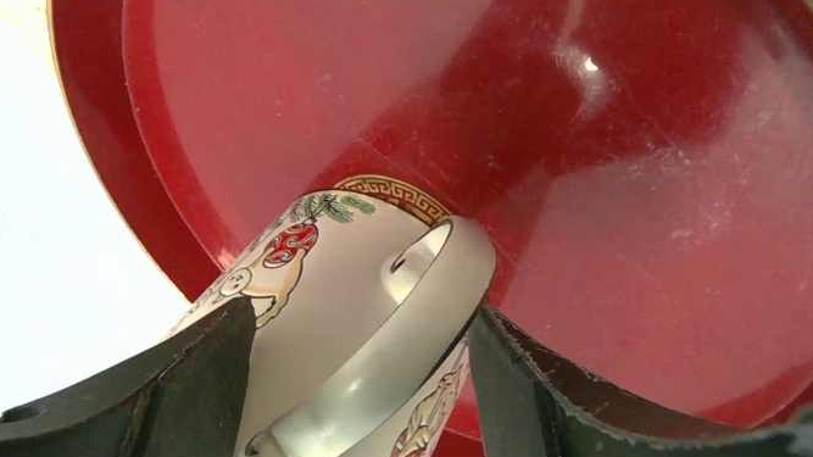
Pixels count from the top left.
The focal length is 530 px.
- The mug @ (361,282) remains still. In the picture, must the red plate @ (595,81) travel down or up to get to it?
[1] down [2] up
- [1]
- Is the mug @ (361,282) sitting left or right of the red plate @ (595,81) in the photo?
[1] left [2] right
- [1]
